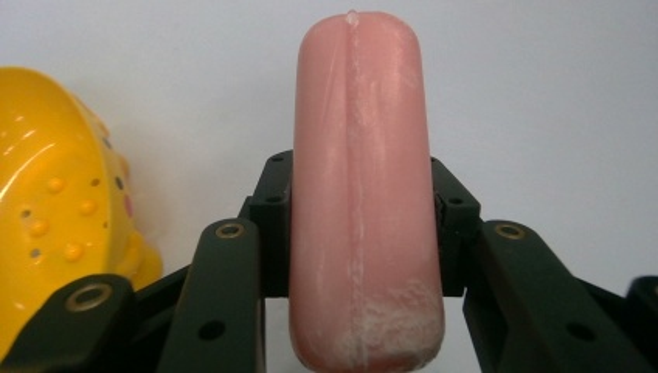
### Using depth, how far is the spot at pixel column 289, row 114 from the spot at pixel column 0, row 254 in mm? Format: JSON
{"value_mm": 154}

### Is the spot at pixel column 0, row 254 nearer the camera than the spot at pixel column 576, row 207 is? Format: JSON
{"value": true}

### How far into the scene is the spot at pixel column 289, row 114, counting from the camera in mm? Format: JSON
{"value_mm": 210}

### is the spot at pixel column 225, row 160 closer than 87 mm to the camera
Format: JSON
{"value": false}

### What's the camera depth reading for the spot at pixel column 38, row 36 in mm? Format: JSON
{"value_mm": 222}

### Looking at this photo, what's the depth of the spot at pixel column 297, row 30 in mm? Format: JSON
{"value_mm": 237}

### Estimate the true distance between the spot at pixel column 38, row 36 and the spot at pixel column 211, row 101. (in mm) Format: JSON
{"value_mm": 129}

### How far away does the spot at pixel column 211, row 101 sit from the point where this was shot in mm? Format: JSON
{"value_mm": 211}

